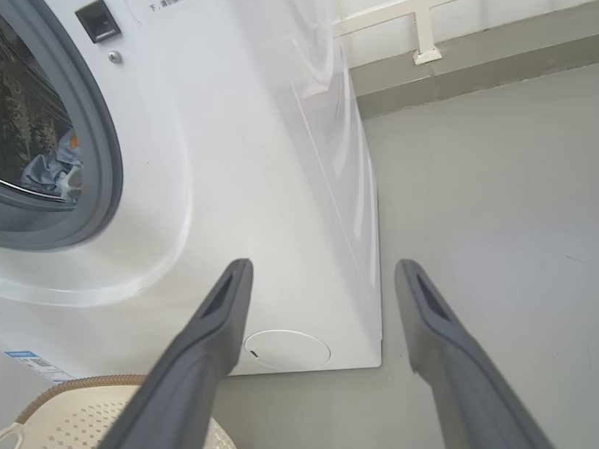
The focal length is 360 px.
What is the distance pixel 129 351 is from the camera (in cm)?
49.5

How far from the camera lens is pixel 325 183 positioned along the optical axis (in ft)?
0.995

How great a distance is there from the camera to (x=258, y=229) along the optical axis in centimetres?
29.6

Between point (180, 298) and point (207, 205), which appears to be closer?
point (207, 205)

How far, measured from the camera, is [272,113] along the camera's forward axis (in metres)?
0.224

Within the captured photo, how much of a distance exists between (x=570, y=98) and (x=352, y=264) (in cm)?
67.8

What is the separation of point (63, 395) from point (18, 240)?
0.214m

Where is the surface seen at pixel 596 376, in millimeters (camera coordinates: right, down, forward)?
(315, 163, 362)

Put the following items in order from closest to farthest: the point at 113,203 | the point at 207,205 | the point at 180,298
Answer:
the point at 207,205
the point at 113,203
the point at 180,298

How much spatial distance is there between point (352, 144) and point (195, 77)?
0.307m

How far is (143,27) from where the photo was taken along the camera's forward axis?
19.8 centimetres

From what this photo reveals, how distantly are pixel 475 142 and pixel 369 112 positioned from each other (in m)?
0.285

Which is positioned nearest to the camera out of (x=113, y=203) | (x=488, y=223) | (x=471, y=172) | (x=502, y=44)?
(x=113, y=203)

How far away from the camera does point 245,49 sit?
0.199 m

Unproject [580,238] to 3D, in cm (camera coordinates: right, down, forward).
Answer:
(39.8, 2.1, 48.3)

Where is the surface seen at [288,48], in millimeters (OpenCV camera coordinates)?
(-8, -133, 263)

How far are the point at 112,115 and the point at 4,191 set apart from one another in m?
0.272

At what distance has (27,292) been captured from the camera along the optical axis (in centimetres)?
43.3

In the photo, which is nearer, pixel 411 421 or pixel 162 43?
pixel 162 43

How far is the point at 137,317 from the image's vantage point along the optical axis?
1.385 ft

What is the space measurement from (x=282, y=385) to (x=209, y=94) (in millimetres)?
409

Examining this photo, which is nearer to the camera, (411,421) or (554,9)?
(411,421)

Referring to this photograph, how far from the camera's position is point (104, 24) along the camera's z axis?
0.710ft
